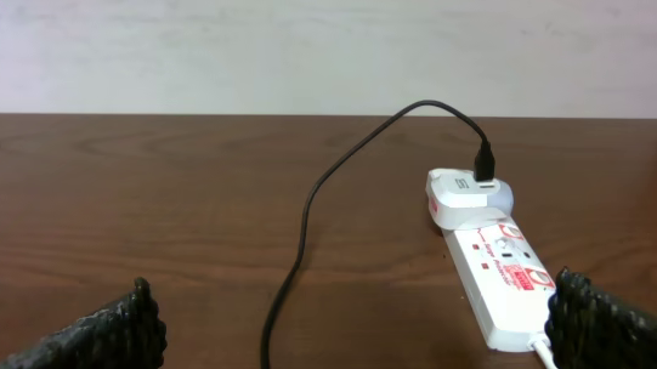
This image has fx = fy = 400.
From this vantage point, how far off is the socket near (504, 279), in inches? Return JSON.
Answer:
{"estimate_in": 11.5}
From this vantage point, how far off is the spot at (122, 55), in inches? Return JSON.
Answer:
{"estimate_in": 22.6}
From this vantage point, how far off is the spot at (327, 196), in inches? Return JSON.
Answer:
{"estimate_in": 17.1}
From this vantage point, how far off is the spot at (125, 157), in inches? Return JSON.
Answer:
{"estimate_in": 20.0}
